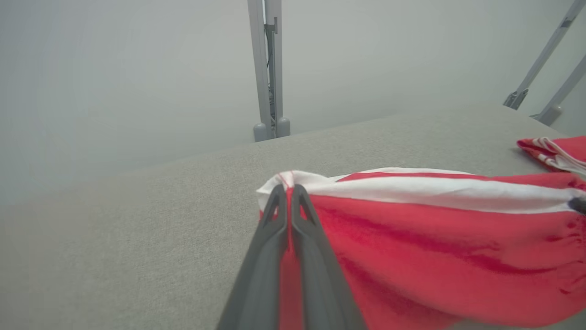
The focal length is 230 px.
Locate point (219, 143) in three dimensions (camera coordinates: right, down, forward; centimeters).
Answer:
(-20.7, -4.8, 64.5)

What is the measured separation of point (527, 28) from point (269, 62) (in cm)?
86.2

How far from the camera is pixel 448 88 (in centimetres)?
77.3

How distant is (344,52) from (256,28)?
23.8 centimetres

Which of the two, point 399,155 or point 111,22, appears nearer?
point 399,155

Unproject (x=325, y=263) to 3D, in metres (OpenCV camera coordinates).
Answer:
(0.010, 0.029, 0.064)

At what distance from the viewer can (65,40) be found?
392mm

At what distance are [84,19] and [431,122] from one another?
26.68 inches

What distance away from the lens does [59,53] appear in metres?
0.400

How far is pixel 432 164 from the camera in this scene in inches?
13.14

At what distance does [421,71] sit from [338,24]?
0.334 m

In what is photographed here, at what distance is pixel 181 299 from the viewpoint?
0.676 feet

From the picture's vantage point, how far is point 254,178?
32.3cm

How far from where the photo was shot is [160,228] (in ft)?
0.870

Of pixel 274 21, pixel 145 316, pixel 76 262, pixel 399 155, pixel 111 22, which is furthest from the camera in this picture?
pixel 274 21

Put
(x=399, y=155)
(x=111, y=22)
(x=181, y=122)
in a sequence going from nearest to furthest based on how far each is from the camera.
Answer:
(x=399, y=155)
(x=111, y=22)
(x=181, y=122)

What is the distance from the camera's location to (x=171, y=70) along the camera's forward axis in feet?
1.597

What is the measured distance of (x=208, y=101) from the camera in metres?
0.557

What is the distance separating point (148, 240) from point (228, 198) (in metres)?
0.100

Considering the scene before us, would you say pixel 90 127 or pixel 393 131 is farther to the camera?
pixel 90 127

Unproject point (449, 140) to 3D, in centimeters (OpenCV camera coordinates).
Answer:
(27.3, -3.4, 38.6)

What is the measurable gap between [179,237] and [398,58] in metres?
0.698

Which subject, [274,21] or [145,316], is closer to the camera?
[145,316]
